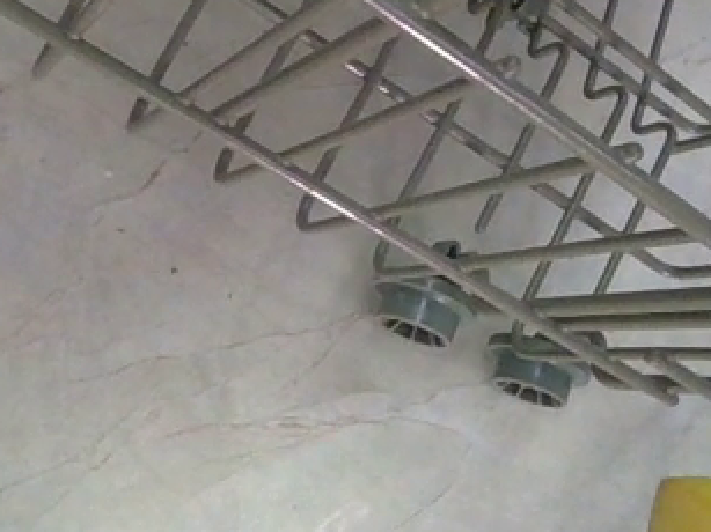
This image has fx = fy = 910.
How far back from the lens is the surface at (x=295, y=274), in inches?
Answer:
About 12 inches
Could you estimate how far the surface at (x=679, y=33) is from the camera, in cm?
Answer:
About 41 centimeters
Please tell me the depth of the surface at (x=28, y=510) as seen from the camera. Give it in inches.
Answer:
About 10 inches
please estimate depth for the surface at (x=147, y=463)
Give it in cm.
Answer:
About 28 centimeters
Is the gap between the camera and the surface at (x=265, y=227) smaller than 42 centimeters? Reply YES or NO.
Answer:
YES
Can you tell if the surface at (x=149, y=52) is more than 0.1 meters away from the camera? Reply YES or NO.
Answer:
YES
